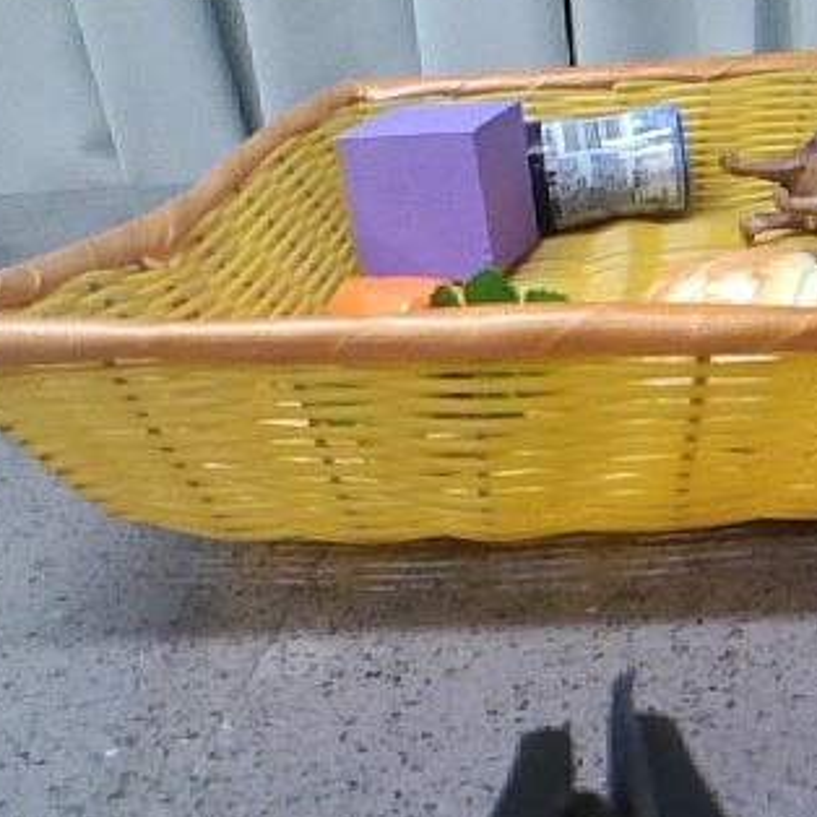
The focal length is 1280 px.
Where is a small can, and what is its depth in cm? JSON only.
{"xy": [612, 165], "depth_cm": 55.6}
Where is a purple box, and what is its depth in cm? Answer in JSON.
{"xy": [438, 188], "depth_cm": 49.9}
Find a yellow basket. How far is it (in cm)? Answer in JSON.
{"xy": [160, 357], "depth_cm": 26.3}
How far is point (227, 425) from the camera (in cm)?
27.8
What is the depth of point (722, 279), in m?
0.315
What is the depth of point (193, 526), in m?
0.308
